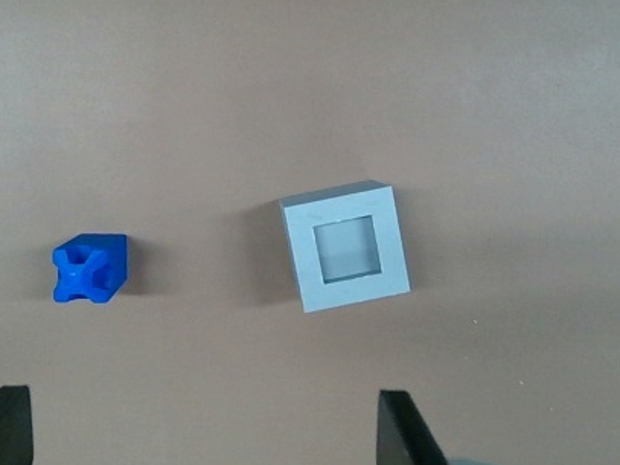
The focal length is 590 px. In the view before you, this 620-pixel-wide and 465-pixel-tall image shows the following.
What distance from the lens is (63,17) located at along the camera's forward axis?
1.683ft

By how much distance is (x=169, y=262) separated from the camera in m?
0.557

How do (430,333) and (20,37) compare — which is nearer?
(20,37)

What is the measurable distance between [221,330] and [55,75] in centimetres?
28.9

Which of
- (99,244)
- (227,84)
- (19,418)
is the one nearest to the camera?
(19,418)

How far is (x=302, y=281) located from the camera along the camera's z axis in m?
0.494

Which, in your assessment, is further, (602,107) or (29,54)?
(602,107)

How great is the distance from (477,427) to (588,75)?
0.361 m

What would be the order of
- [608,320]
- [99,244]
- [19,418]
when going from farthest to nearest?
[608,320] → [99,244] → [19,418]

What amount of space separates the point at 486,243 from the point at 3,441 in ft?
1.726

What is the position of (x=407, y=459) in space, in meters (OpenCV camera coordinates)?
(0.019, 0.044, 0.121)

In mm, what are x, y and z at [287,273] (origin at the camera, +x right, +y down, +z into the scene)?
(-23, 39, 572)

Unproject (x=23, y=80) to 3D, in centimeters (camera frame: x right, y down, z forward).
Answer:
(-26.8, -14.2, 51.7)

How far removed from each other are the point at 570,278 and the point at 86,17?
0.529m

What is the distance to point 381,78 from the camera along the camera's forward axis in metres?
0.556

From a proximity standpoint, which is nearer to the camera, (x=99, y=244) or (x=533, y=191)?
(x=99, y=244)

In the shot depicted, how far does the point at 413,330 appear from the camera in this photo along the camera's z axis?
59.4cm

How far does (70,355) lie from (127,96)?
25.6 centimetres

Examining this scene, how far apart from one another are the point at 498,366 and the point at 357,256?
0.692 feet

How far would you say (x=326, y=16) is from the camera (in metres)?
0.542

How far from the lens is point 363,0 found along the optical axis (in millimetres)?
544

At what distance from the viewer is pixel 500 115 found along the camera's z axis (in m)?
0.574

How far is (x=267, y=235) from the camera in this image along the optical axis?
1.852ft
